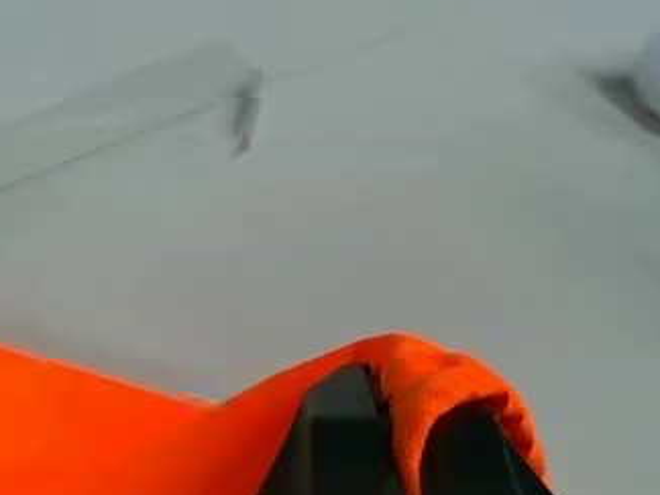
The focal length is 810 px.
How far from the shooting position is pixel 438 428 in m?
0.073

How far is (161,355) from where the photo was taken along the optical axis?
199 mm

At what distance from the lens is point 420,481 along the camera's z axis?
68 millimetres

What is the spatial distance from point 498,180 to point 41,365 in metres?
0.171

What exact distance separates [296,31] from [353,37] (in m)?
0.024

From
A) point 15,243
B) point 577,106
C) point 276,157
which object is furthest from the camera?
point 577,106

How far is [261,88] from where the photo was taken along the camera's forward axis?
0.296m

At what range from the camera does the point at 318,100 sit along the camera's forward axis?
0.978 ft

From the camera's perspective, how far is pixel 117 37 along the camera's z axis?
0.303 m

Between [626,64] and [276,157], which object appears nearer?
[276,157]

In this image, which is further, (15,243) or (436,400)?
(15,243)

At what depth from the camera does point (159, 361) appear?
198 mm

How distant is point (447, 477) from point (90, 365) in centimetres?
14.2

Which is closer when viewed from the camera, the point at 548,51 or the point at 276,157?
the point at 276,157

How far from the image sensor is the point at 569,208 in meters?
0.280

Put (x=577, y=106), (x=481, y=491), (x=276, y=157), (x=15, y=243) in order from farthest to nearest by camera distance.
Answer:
(x=577, y=106), (x=276, y=157), (x=15, y=243), (x=481, y=491)

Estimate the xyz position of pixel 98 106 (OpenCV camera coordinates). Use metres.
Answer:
(-0.077, -0.046, 0.270)

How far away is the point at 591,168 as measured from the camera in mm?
301

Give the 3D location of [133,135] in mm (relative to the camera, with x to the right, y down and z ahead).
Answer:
(-64, -36, 263)

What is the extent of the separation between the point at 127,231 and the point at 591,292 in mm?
141

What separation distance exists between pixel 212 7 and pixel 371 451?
0.955 ft

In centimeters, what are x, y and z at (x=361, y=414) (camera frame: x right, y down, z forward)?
(0.3, 1.6, 7.5)

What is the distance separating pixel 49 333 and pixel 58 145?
77 millimetres
